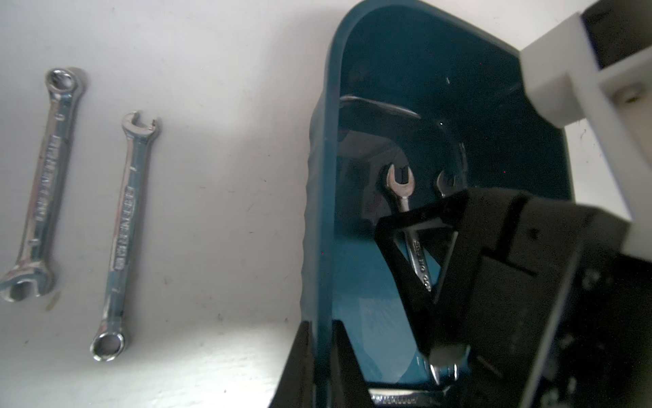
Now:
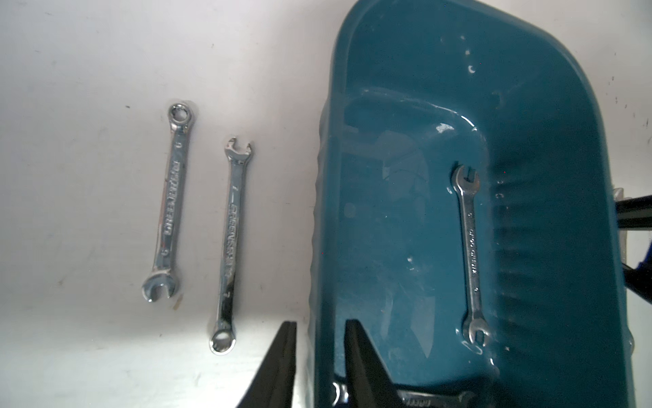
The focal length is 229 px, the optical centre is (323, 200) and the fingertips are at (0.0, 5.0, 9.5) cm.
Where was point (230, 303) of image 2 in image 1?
[122, 300]
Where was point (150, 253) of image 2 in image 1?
[15, 243]
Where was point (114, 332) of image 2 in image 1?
out of view
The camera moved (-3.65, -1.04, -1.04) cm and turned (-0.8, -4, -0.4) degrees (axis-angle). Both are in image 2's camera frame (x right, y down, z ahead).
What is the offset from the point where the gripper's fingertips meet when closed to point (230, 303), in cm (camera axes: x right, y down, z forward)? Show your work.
Same point in image 1: (122, 300)
Lens distortion: small
Corrected for the turn = (122, 300) rotated by (0.8, 4, 0.4) degrees = (149, 290)
Disparity in x = 149 - 230 = -81 px
Pixels from centre = 149 - 323 = -174 px
Depth = (focal length · move right - pixels from centre · move ahead) / disparity = (229 · (-3.65) - (-174) · (-1.04)) / (-81) = (-835.85 - 180.96) / (-81) = -1016.81 / (-81) = 12.6 cm
Right of the camera ≈ -5.1 cm
Down from the camera ≈ 5.3 cm
From the fingertips = (right, down, depth) - fingertips = (-5.1, 5.3, 12.6) - (0.0, 5.0, 9.5) = (-5.1, 0.3, 3.1) cm
Between the fingers? no
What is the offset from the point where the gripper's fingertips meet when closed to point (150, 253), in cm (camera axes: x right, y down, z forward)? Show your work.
Same point in image 1: (15, 243)
Lens distortion: small
Corrected for the turn = (15, 243) rotated by (0.8, 4, 0.4) degrees = (56, 234)
Disparity in x = 56 - 150 = -94 px
Pixels from centre = 56 - 323 = -267 px
Depth = (focal length · move right - pixels from centre · move ahead) / disparity = (229 · (-3.65) - (-267) · (-1.04)) / (-94) = (-835.85 - 277.68) / (-94) = -1113.53 / (-94) = 11.8 cm
Right of the camera = (x - centre x) · depth / focal length = (150 - 323) · 11.8 / 229 = -8.9 cm
Down from the camera = (y - centre y) · depth / focal length = (253 - 200) · 11.8 / 229 = 2.7 cm
From the fingertips = (right, down, depth) - fingertips = (-8.9, 2.7, 11.8) - (0.0, 5.0, 9.5) = (-8.9, -2.3, 2.3) cm
Between the fingers? no
